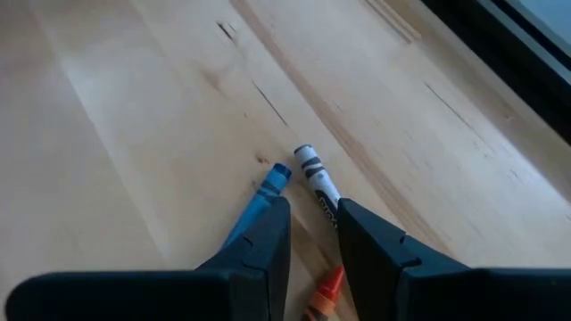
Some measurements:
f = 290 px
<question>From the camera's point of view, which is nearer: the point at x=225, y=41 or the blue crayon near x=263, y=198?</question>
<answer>the blue crayon near x=263, y=198</answer>
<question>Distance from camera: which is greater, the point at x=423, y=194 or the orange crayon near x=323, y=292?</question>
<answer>the point at x=423, y=194</answer>
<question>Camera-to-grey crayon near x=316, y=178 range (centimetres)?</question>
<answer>11.9 cm</answer>
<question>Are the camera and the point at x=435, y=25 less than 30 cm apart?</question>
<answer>yes</answer>
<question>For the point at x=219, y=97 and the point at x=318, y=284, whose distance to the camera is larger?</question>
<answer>the point at x=219, y=97</answer>
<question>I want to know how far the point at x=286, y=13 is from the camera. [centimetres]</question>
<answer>15.7 cm</answer>
